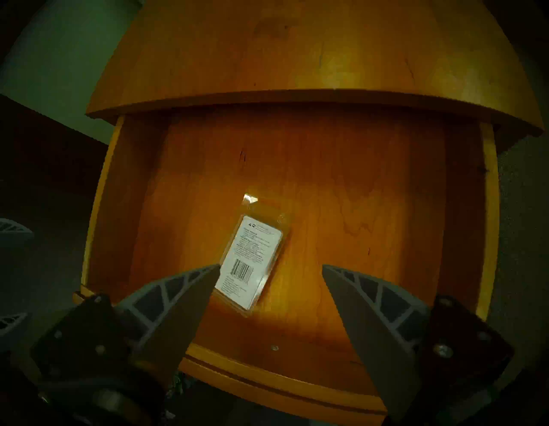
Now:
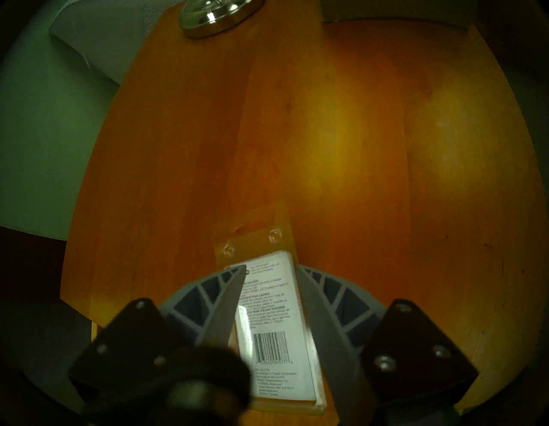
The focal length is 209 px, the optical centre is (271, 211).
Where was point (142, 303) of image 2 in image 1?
on the gripper
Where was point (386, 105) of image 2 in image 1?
out of view
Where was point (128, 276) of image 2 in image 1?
[171, 53]
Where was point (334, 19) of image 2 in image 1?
out of view
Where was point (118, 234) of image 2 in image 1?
[164, 35]
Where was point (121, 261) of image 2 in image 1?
[166, 48]
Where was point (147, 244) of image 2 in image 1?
[193, 29]
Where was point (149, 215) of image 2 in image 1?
[196, 15]
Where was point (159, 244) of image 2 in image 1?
[205, 25]
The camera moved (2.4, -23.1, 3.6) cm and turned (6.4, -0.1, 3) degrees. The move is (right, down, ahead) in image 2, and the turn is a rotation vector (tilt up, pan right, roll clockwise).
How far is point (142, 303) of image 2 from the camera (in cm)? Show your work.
Same point in image 1: it moves with the camera, so can't triangulate
Depth ~ 7.1 cm
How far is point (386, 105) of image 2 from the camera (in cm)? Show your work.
Same point in image 1: out of view, so can't triangulate
Depth ~ 17.6 cm
